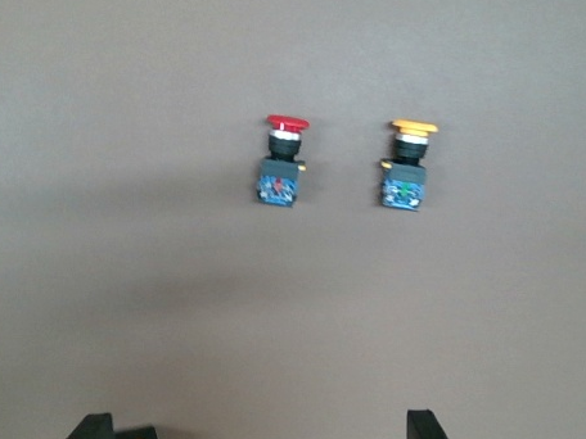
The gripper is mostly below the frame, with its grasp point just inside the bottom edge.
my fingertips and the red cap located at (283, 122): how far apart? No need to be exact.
0.31 m from the fingertips.
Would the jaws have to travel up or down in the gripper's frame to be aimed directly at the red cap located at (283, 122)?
You'd move up.
